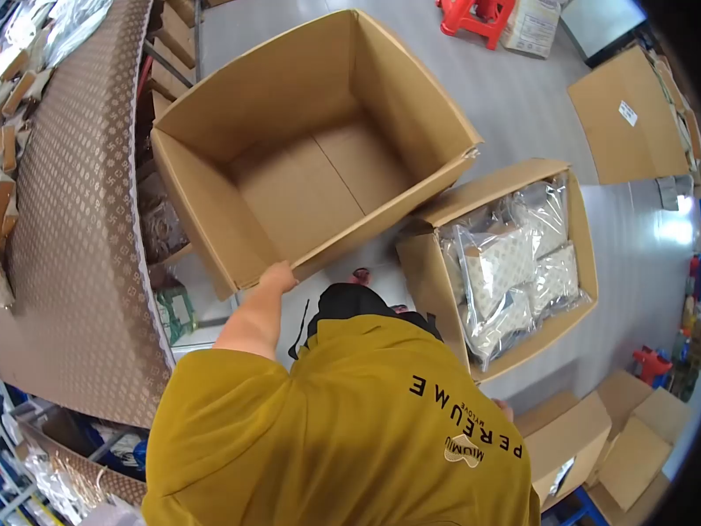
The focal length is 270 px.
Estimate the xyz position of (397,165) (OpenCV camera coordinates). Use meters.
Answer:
(0.228, -0.455, 1.199)

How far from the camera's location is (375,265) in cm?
125.5

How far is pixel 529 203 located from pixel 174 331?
160.0cm

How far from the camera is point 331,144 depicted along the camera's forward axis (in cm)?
121.1

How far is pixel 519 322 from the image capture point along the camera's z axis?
0.84 meters

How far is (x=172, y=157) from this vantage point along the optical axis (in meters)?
0.74

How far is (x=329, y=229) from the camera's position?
1.23 m

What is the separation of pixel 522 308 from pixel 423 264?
42.6 centimetres

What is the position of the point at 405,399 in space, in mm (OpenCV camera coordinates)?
(46, 106, 192)

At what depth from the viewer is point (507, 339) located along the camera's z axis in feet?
2.74

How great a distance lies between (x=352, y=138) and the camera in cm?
119.8

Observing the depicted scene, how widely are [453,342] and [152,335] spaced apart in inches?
32.86

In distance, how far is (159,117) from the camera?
58.8 cm

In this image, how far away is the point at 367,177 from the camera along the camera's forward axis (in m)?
1.22

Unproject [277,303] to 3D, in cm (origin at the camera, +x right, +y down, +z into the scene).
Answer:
(-12.6, 7.0, 45.5)
